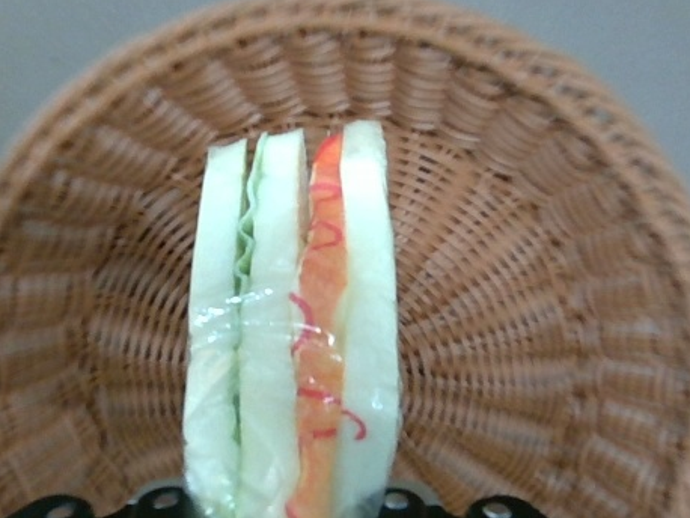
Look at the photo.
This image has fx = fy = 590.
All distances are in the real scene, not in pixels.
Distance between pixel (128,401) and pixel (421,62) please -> 0.187 m
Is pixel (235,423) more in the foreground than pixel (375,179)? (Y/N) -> Y
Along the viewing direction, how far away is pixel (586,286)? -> 0.245 m
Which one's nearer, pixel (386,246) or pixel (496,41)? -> pixel (386,246)
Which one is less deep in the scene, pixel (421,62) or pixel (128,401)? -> pixel (421,62)
